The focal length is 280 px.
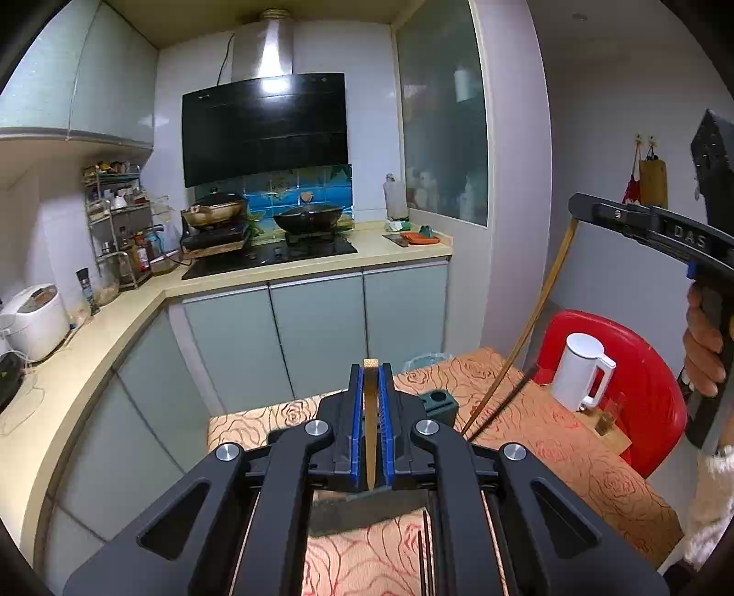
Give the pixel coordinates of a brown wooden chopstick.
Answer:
(370, 440)

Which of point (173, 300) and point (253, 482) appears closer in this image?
point (253, 482)

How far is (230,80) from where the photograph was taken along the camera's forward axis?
38.86 inches

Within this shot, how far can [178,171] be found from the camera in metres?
1.162

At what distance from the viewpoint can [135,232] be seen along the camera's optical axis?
104.0 centimetres

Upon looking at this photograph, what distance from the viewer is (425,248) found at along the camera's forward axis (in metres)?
1.147

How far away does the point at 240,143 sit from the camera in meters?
1.122

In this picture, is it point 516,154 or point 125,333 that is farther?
point 516,154

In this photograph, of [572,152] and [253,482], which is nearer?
[253,482]

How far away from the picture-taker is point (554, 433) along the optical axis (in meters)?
0.393

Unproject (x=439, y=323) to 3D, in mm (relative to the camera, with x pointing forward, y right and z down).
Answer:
(1308, 346, 94)

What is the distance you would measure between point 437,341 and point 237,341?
0.921 m

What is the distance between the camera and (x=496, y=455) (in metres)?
0.066

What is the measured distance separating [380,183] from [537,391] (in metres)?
1.374

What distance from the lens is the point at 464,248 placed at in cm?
106.7

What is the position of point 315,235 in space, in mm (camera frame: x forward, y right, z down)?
(1322, -246, -329)

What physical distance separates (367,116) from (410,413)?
5.415 feet

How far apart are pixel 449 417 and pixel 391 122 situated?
1595 mm

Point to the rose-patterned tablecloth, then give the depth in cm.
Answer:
(551,440), 37.9 cm
